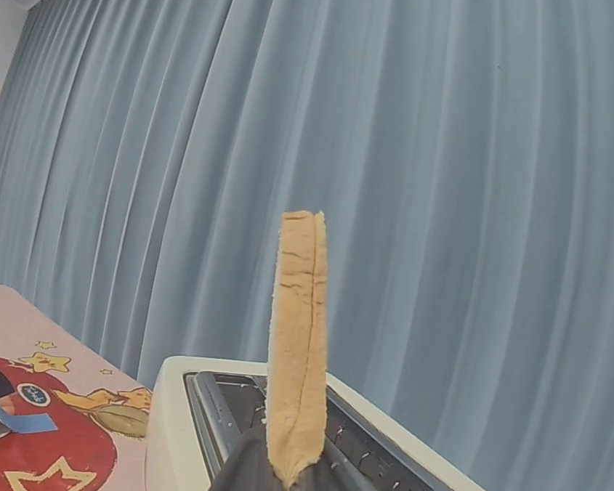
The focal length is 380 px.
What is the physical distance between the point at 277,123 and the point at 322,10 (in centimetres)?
38.0

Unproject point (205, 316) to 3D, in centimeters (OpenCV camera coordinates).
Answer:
(-30.0, 21.3, 109.3)

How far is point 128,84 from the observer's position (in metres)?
1.526

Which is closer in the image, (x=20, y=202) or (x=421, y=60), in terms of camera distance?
(x=421, y=60)

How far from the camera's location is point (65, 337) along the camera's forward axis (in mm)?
613

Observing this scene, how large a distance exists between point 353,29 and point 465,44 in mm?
338

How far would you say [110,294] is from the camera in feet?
4.402

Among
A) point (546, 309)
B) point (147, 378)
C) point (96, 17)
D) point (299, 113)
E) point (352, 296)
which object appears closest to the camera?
point (546, 309)

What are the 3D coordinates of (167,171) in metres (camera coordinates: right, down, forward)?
(-0.486, -0.258, 1.252)

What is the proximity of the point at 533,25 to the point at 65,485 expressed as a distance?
1.199 metres

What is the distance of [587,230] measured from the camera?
27.06 inches

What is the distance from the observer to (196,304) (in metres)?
1.128

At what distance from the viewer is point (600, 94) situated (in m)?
0.681

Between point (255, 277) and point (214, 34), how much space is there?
919 millimetres

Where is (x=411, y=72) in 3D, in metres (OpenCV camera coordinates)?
(0.278, -0.454, 0.920)

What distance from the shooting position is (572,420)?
0.644 metres

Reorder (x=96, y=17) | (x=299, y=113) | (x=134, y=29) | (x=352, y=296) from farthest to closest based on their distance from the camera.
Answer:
(x=96, y=17)
(x=134, y=29)
(x=299, y=113)
(x=352, y=296)

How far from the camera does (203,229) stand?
3.862 feet

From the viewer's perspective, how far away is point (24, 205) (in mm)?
1968

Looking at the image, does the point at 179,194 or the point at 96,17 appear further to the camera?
the point at 96,17

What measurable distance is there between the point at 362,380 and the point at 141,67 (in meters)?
1.539

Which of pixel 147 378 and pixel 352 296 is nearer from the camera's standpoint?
pixel 352 296

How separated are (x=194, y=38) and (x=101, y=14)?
1.105 metres
